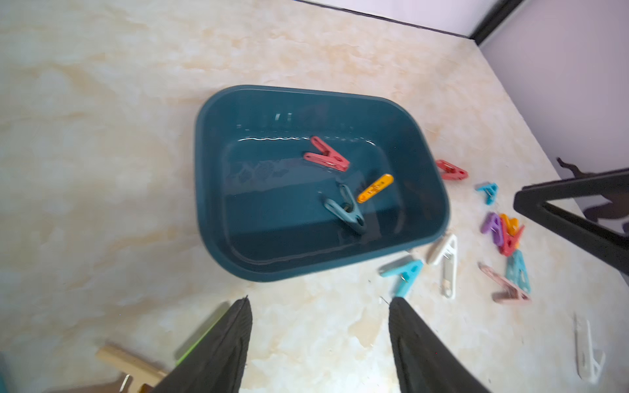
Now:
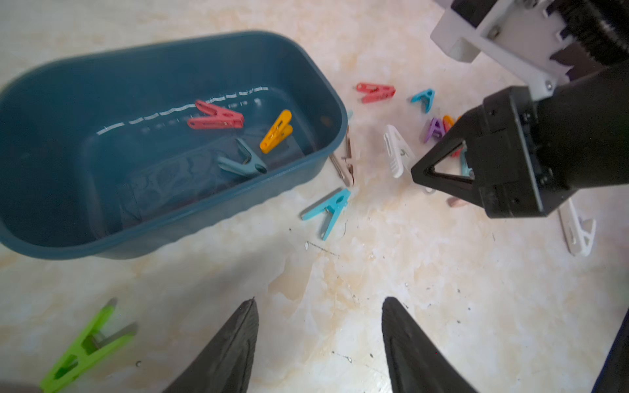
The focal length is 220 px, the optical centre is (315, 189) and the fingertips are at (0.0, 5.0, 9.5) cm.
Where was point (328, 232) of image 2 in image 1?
[399, 294]
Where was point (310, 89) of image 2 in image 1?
[415, 165]
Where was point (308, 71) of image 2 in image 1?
[419, 149]
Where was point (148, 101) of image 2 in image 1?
[280, 126]
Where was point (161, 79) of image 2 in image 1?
[298, 114]
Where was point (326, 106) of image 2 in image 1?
[426, 186]
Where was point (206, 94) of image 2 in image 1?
[323, 132]
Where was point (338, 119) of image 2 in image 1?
[442, 211]
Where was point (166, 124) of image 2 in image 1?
[283, 147]
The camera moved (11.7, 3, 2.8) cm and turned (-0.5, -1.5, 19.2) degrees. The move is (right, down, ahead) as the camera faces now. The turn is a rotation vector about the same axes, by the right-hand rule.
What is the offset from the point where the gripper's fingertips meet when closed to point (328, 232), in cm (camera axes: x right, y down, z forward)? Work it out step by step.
In image 1: (399, 294)
Lens distortion: small
Without the rotation = (399, 294) rotated by (0.5, 1.5, -19.2) degrees = (435, 258)
Shift in x = 435 - 328 = 107 px
Pixels from centre = 435 - 315 = 120 px
Depth = (focal length * move right - pixels from centre * move ahead) / shift = (220 * 11.7 - 120 * 2.8) / 107 = (2574 - 336) / 107 = 2238 / 107 = 20.9 cm
Right of the camera ≈ 1.2 cm
Down from the camera ≈ 3.7 cm
From the fingertips = (right, down, depth) - fingertips = (1.2, 3.7, 20.9) - (0.0, 5.0, 9.5) = (1.2, -1.3, 11.4) cm
Is that point where the fingertips would close? no
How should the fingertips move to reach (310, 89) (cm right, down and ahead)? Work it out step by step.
In image 1: (415, 165)
Lens distortion: small
Without the rotation = (415, 165) rotated by (0.5, 1.5, -19.2) degrees = (408, 130)
Shift in x = 408 - 310 = 98 px
Pixels from centre = 408 - 315 = 93 px
Depth = (focal length * move right - pixels from centre * move ahead) / shift = (220 * 11.7 - 93 * 2.8) / 98 = (2574 - 260.4) / 98 = 2313.6 / 98 = 23.6 cm
Right of the camera ≈ -0.5 cm
Down from the camera ≈ -10.0 cm
From the fingertips = (right, down, depth) - fingertips = (-0.5, -10.0, 23.6) - (0.0, 5.0, 9.5) = (-0.5, -15.0, 14.1) cm
Is that point where the fingertips would close? no
